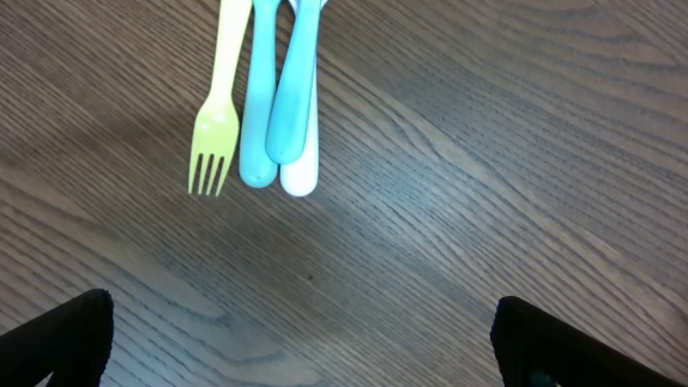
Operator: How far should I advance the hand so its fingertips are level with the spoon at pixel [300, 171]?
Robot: 130 mm
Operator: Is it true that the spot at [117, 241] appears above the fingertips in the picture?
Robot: yes
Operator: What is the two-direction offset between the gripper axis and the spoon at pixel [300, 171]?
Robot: left: 3 mm, then down: 25 mm
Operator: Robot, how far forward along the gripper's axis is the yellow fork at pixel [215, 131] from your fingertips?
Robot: 140 mm
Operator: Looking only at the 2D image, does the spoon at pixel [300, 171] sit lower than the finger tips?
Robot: no
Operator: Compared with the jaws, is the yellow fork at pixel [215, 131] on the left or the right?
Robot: left
